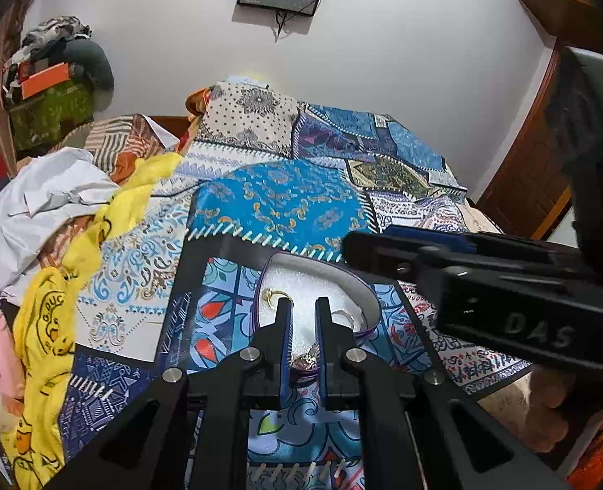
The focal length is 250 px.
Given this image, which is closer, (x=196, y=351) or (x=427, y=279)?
(x=427, y=279)

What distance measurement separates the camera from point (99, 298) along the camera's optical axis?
18.6 cm

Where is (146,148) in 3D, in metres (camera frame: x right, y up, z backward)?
(-0.531, 0.328, -0.703)

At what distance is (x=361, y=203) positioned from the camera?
34.3 cm

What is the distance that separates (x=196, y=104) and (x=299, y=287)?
646mm

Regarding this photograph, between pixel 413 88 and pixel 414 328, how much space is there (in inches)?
64.33

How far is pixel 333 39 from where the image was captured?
1040 mm

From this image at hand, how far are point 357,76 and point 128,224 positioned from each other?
1444 millimetres

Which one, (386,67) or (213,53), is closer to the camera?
(213,53)

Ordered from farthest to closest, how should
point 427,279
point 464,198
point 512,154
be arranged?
point 512,154
point 464,198
point 427,279

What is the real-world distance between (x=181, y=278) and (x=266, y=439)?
151 millimetres

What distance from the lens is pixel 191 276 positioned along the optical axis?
0.203m

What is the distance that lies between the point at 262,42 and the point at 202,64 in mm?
347

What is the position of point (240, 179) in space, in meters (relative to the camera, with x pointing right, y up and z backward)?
(-0.073, 0.078, -0.289)

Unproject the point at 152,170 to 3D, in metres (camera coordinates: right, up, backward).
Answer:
(-0.286, 0.141, -0.411)

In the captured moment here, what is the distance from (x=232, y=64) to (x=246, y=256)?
135.2 cm

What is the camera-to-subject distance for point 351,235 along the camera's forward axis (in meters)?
0.119

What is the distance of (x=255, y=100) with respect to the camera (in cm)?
52.6

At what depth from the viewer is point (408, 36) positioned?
1009 mm

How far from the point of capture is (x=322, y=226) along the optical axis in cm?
29.4

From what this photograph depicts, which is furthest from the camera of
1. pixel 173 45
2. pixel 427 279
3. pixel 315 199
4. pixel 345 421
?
pixel 173 45

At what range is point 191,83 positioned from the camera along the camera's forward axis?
1.117 meters

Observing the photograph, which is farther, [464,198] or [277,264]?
[464,198]
